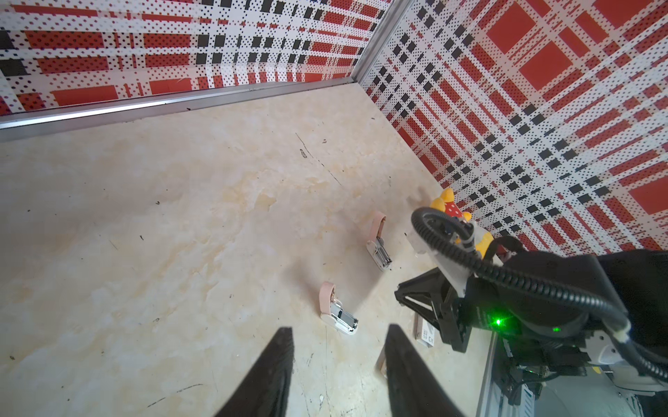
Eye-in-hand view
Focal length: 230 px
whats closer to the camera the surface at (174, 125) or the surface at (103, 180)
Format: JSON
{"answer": "surface at (103, 180)"}
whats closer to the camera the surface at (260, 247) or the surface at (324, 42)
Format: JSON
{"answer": "surface at (260, 247)"}
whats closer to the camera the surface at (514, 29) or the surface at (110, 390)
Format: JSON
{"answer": "surface at (110, 390)"}
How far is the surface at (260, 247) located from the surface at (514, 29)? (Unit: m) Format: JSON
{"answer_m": 0.716}
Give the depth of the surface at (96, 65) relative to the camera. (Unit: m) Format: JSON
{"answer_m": 0.332}
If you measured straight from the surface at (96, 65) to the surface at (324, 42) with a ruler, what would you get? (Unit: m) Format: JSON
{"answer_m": 0.456}
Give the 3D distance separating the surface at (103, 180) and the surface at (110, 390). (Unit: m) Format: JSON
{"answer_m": 0.224}
